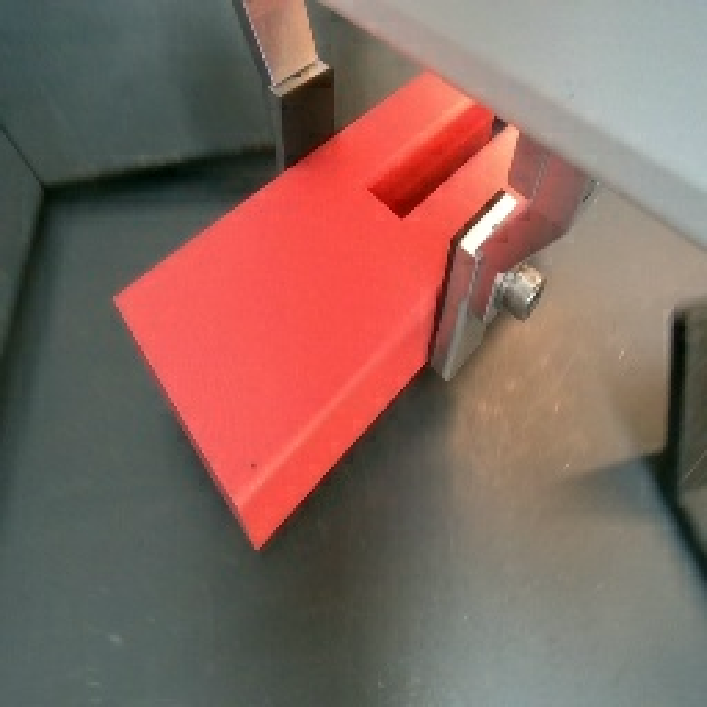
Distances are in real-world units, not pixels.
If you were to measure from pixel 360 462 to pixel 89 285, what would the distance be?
0.121 m

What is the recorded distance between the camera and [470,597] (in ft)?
0.390

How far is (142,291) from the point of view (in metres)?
0.126

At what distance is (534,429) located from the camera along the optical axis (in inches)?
5.60

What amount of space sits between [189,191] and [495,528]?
0.543 ft

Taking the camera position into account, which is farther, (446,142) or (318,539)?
(446,142)

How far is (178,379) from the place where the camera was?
112 mm

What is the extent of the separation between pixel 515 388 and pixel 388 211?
2.49 inches

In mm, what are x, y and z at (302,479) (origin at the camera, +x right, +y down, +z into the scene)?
(-11, 25, 116)

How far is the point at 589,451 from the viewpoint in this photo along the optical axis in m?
0.139

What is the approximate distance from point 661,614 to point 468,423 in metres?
0.064

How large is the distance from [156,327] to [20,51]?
132 mm

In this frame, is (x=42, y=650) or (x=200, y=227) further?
(x=200, y=227)

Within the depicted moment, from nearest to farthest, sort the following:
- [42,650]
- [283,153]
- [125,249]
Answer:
[42,650], [283,153], [125,249]

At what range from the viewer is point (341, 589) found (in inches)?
4.73

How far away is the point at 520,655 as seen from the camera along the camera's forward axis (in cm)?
11.2

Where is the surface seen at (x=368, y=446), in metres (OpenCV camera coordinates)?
(0.008, 0.022, 0.140)

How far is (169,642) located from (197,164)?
0.152 meters

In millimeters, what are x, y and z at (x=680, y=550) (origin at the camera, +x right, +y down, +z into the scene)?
(97, 42, 124)

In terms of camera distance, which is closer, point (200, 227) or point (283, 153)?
point (283, 153)

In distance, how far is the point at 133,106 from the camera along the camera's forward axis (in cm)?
18.5

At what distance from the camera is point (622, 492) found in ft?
0.434

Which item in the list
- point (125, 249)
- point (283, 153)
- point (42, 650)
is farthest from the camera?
point (125, 249)
